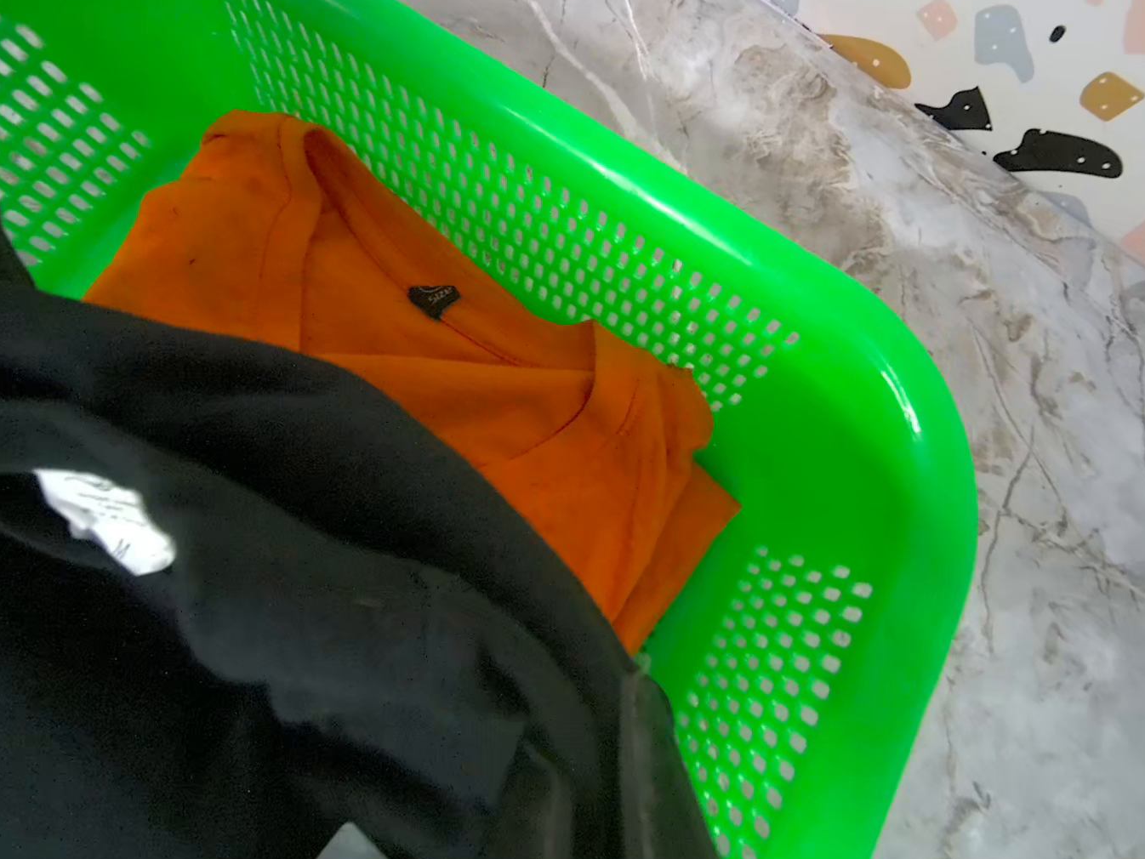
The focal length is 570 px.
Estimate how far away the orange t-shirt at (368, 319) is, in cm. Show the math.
Actual span: about 26.6 cm
Edge pixels: (161, 186), (712, 541)
Span in pixels = sqrt((712 - 161)^2 + (541 - 186)^2) = 655 px
Depth = focal length * actual span / span in pixels = 570 * 26.6 / 655 = 23.1 cm
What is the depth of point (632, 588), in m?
0.218
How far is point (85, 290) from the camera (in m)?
0.241
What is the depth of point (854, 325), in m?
0.168
